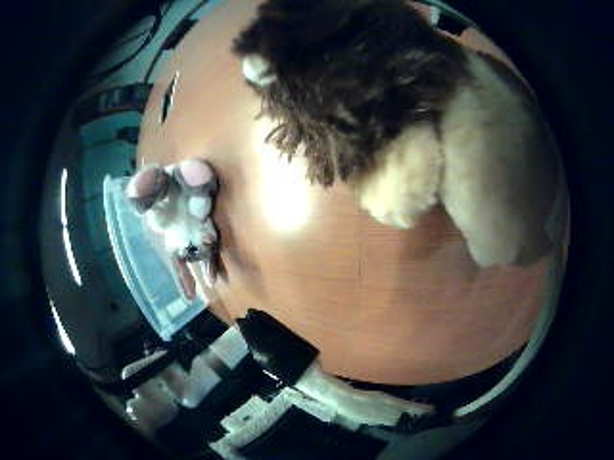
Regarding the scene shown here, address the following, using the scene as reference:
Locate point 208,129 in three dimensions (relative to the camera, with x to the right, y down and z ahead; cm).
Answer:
(-12.5, -12.9, 14.5)

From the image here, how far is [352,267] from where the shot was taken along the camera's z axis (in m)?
0.11

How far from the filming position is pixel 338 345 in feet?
0.50

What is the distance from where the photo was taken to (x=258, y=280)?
18.1cm

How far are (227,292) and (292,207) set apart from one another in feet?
0.78

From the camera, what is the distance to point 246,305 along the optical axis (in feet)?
0.74

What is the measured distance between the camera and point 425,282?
0.09 m

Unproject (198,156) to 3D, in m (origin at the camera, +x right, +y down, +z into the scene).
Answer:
(-0.152, -0.103, 0.168)

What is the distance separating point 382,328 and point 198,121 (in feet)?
1.16

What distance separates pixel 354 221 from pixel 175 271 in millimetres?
202

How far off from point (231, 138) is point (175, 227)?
4.84 inches

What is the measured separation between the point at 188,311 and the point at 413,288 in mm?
504

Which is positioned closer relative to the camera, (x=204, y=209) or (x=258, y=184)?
(x=258, y=184)

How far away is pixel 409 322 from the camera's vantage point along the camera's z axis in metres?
0.10

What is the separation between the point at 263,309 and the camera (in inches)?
7.91

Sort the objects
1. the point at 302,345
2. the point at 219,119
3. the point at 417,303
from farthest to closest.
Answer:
the point at 302,345 → the point at 219,119 → the point at 417,303

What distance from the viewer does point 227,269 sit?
213 mm

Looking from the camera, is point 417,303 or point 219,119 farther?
point 219,119

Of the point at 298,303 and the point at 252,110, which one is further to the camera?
the point at 298,303

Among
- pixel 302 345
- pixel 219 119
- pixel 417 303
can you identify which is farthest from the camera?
pixel 302 345

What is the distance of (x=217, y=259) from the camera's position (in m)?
0.22

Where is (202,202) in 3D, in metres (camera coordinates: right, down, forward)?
(-0.126, -0.031, 0.157)

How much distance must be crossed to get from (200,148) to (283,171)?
5.99 inches
